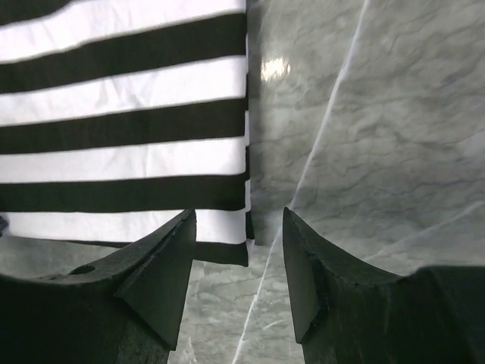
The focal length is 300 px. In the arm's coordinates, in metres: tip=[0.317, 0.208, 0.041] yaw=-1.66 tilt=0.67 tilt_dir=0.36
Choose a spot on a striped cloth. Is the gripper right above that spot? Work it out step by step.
Striped cloth: pixel (123, 92)
Going straight down, the gripper lands at: (254, 200)
Gap right in the image ~ -0.075 m
Gap up in the image ~ 0.061 m
Image right, in the arm's axes = (cos(yaw), sin(yaw)) = (cos(-1.66), sin(-1.66)) = (-0.089, -0.996)
Image up, in the arm's axes = (-sin(yaw), cos(yaw)) = (0.996, -0.089)
Move = gap right * image right + gap up * image up = -0.075 * (-0.089, -0.996) + 0.061 * (0.996, -0.089) = (0.067, 0.069) m
New position = tip + move = (0.317, 0.208) + (0.067, 0.069) = (0.384, 0.277) m
Length of the move = sqrt(0.067**2 + 0.069**2) = 0.096 m
Lined up (within 0.02 m)? 0.096 >= 0.02, so no
